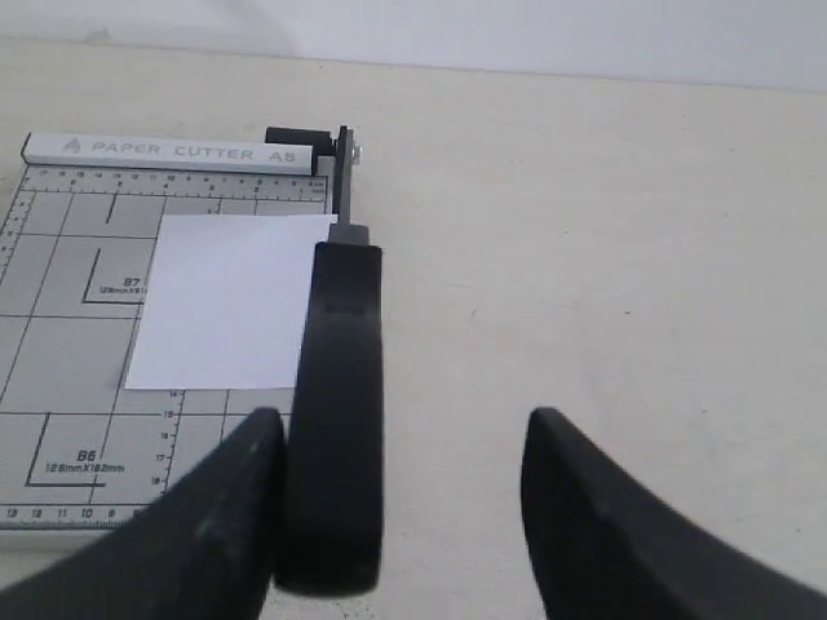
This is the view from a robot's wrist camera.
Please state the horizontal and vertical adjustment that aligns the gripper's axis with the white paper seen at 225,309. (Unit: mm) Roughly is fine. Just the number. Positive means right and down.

-93, 55

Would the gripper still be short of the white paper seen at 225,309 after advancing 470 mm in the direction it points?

Nope

